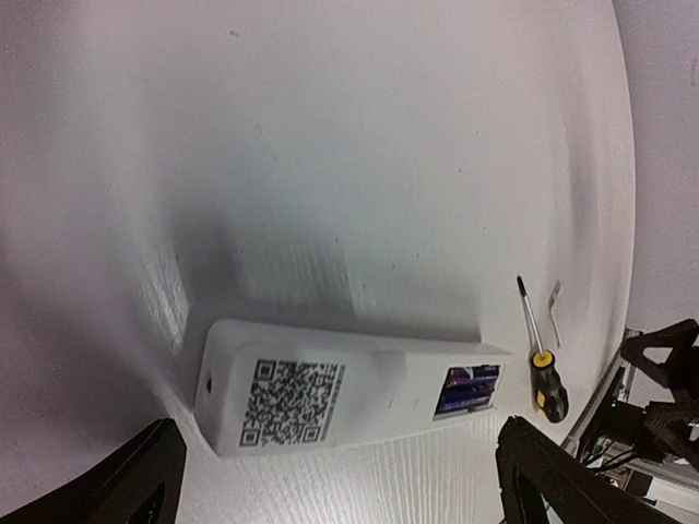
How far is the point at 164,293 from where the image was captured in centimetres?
9.1

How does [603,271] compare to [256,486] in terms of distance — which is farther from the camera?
[603,271]

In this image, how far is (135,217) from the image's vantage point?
0.276 feet

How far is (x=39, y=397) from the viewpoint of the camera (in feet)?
0.234

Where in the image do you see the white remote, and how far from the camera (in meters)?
(328, 400), 0.102 meters

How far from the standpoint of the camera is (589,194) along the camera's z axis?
0.277m

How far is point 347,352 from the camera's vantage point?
4.09 inches

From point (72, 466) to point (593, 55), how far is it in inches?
18.61

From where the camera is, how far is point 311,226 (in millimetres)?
115

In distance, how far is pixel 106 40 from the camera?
71mm

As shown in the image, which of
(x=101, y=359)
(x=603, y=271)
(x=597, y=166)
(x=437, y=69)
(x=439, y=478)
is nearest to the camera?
(x=101, y=359)

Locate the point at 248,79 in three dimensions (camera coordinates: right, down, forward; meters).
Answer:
(-0.026, -0.050, 0.096)

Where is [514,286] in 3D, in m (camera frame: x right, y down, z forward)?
(0.103, 0.018, 0.201)

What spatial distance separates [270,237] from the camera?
0.352ft

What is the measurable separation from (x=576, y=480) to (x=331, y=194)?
4.10 inches

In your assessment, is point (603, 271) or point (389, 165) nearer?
point (389, 165)

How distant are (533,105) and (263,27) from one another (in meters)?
0.175

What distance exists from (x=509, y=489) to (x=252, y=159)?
0.387ft
